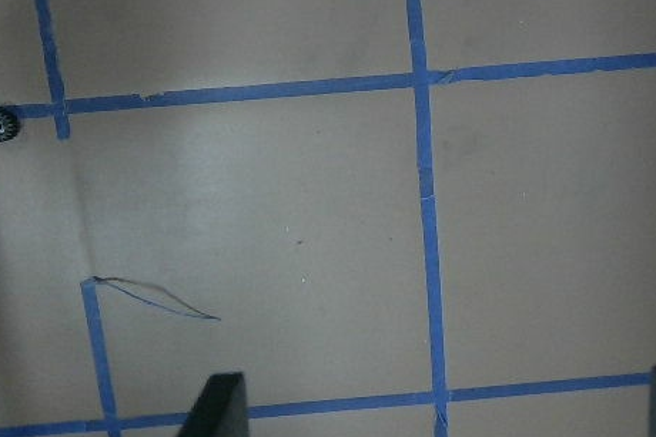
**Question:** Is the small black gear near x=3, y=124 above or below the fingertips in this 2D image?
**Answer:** above

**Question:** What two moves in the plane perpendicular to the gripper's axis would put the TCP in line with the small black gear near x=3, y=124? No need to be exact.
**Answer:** left 28 cm, up 4 cm

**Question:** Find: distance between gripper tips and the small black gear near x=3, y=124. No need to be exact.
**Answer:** approximately 40 cm

